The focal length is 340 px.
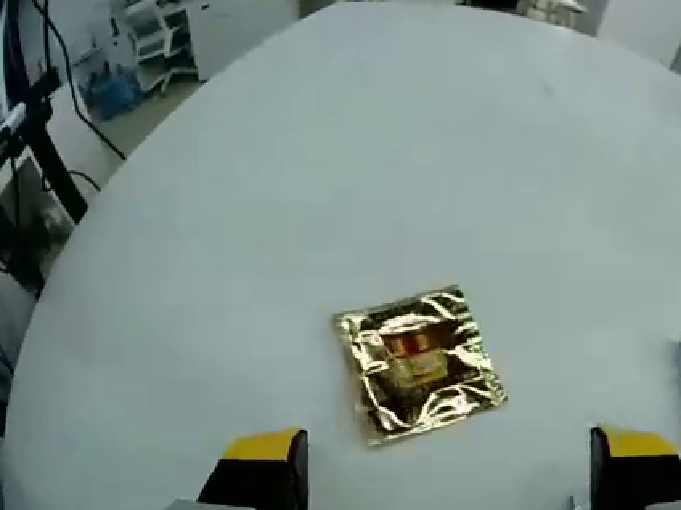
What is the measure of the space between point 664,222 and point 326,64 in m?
0.392

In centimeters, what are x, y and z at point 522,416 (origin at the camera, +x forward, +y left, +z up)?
(11.5, -7.3, -6.8)

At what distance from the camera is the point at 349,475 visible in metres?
0.114

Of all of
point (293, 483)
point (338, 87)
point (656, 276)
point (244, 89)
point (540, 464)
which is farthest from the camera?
point (244, 89)

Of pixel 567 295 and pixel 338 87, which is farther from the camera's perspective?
pixel 338 87

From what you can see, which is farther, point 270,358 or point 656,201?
point 656,201

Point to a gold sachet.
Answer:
(420,363)

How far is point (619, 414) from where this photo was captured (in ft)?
0.336

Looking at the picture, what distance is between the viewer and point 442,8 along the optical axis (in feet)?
2.050

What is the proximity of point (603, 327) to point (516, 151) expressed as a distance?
0.502 ft

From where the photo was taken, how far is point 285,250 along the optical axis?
19.0cm

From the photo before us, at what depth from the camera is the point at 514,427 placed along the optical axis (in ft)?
0.371

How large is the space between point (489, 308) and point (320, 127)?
0.200 metres

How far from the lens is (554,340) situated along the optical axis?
133mm

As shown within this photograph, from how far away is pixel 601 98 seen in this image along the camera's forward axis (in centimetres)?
30.2

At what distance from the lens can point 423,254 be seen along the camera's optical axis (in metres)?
0.176

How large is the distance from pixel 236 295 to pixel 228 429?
0.225ft

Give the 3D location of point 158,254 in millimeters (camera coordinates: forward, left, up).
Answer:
(207, 126, 4)
